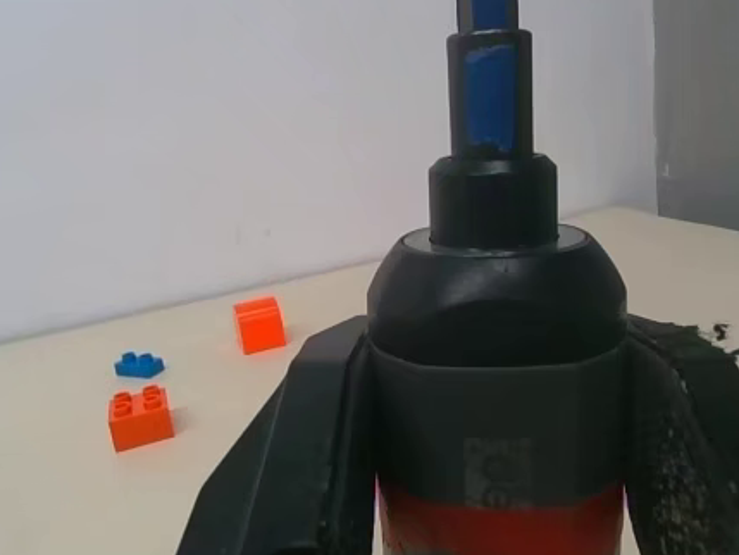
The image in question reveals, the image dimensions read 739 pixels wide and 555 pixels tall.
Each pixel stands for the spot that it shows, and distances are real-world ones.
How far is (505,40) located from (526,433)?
0.045 m

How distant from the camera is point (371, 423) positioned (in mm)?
84

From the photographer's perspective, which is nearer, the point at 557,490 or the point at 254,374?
the point at 557,490

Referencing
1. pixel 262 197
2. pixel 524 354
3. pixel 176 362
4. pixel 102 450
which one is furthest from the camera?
pixel 262 197

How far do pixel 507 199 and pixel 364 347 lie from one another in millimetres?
26

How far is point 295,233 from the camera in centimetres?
67.6

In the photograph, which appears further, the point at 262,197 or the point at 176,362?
the point at 262,197

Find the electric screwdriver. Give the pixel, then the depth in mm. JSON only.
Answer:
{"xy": [495, 426], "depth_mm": 76}

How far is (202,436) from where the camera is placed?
39.2 cm

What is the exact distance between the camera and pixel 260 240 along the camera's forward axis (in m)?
0.666

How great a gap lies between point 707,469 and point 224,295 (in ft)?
2.036

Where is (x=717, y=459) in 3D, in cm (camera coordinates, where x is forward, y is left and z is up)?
(6.0, -3.2, -1.7)

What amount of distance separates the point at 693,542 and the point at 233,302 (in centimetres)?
59.3

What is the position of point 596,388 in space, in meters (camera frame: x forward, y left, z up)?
(0.077, -0.026, -0.013)

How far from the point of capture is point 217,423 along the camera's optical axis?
40.6cm

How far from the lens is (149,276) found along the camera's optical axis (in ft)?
2.088

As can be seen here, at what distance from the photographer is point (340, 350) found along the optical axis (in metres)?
0.084

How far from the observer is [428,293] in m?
0.078
